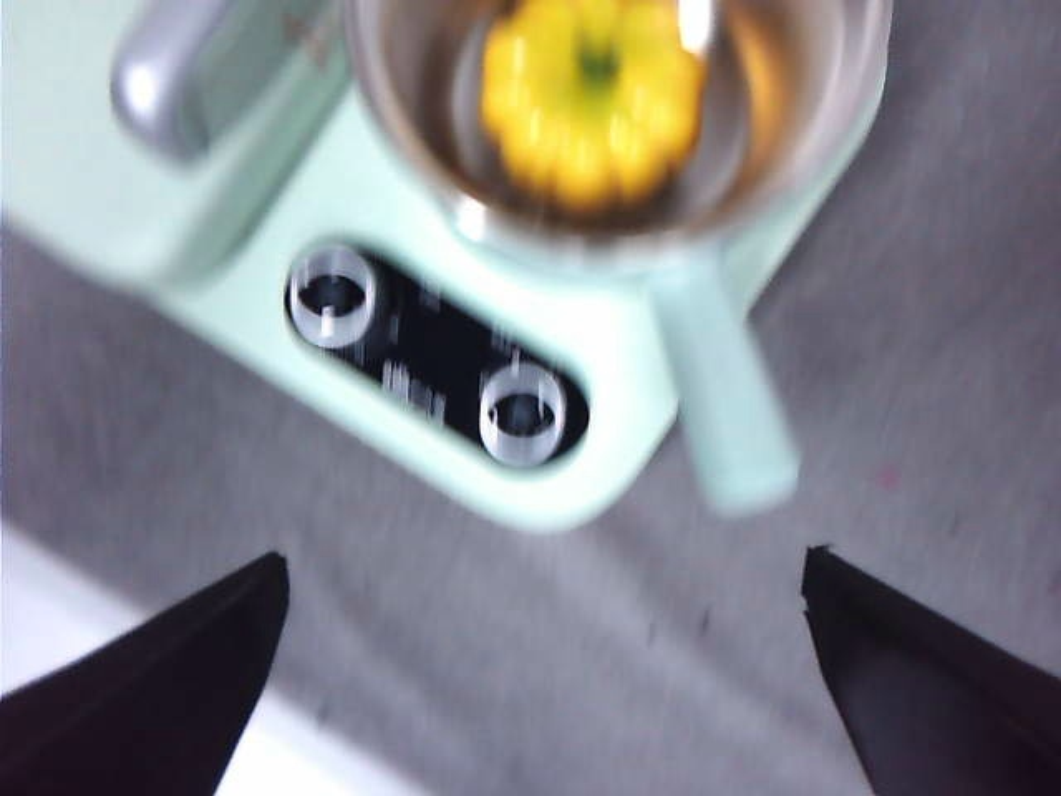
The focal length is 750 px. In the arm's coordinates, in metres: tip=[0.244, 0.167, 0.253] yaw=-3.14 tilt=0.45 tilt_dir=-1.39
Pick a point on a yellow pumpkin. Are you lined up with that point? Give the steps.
Yellow pumpkin: at (594, 97)
Spot straight below the gripper: (579, 503)
Offset right in the picture: about 0.004 m
Offset up in the picture: about 0.134 m
Picture right, in the arm's axes = (cos(yaw), sin(yaw)) = (cos(-3.14), sin(-3.14)) = (-1.000, -0.002)
Picture up, in the arm's axes = (-sin(yaw), cos(yaw)) = (0.002, -1.000)
Move = offset right * picture right + offset up * picture up = 0.004 * (-1.000, -0.002) + 0.134 * (0.002, -1.000) = (-0.004, -0.134) m
Target = tip + move = (0.244, 0.167) + (-0.004, -0.134) = (0.240, 0.033) m
Length of the move = sqrt((-0.004)^2 + (-0.134)^2) = 0.134 m
Lined up (within 0.02 m)? 0.134 >= 0.02, so no
